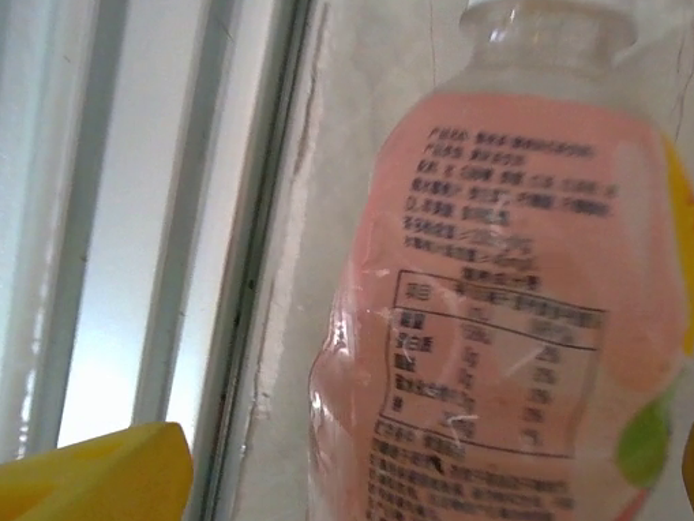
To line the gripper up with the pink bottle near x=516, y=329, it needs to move 1.1 cm to the right.
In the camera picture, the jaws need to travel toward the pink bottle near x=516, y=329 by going up.
